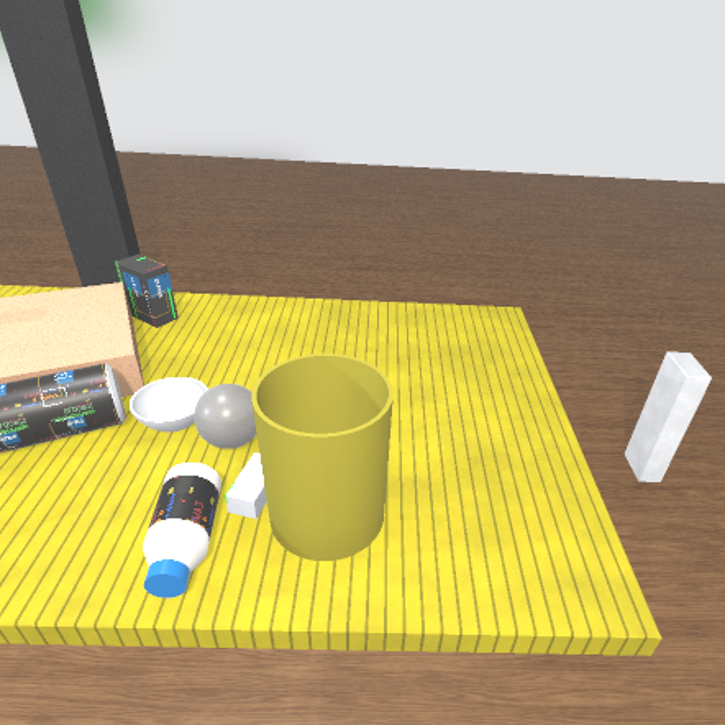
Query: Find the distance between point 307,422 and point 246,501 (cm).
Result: 9
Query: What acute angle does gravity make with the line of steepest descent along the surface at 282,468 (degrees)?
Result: 1
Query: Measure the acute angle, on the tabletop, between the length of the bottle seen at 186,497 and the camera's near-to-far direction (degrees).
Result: 4
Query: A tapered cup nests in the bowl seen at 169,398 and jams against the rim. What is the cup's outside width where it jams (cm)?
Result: 7
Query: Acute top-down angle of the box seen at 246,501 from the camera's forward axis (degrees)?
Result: 17
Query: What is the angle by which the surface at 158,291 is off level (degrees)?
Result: 90
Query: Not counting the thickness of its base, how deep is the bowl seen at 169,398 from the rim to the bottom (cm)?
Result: 2
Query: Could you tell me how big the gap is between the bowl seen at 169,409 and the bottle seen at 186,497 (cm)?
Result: 8
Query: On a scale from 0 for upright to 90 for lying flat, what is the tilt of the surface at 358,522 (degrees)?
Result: 1
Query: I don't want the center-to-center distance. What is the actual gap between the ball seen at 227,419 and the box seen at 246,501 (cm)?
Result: 2
